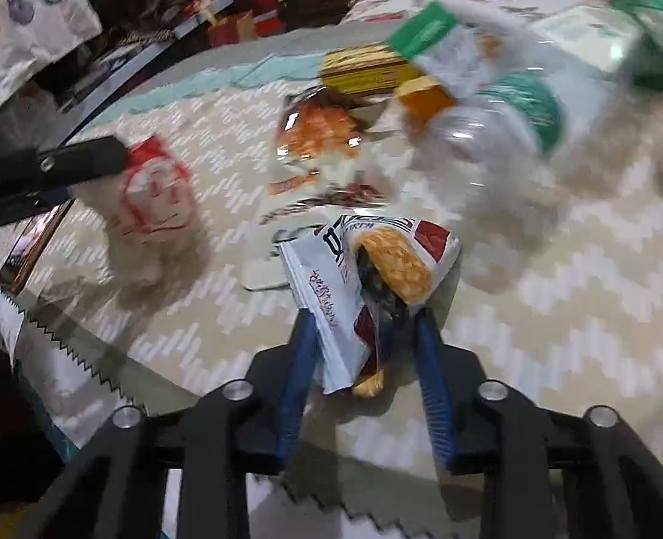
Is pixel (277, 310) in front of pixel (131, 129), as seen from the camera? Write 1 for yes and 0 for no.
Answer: 1
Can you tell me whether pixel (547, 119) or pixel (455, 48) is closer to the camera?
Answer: Pixel (547, 119)
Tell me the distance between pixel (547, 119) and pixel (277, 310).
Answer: 13.5 centimetres
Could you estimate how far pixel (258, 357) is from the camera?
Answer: 9.7 centimetres
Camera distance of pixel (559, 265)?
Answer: 12.7 centimetres
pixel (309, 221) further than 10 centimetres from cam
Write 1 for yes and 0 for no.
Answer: 1
